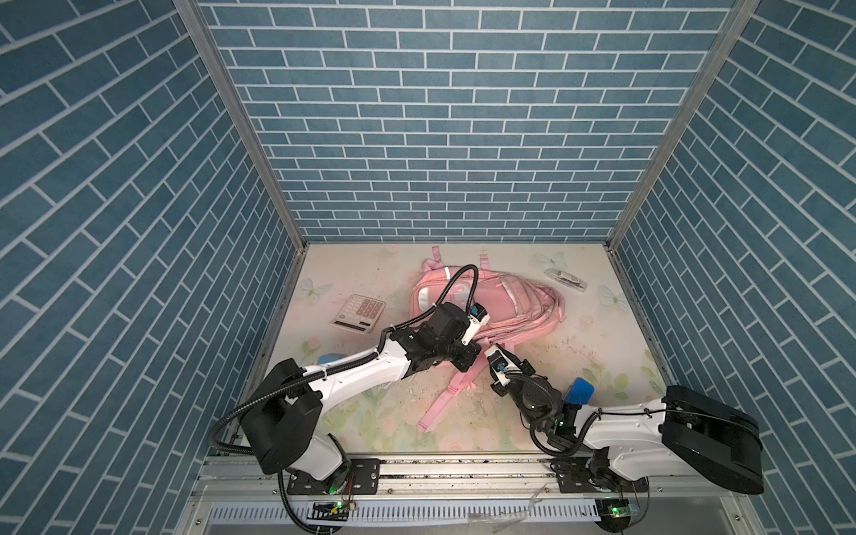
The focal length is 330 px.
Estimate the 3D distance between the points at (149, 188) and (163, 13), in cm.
36.8
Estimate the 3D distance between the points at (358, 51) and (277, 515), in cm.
106.8
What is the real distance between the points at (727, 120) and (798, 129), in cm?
18.3
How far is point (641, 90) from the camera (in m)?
0.863
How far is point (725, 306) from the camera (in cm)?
77.5
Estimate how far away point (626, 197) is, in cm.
113.1
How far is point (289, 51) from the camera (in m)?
0.787
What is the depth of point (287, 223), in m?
1.172
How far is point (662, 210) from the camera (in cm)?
100.1
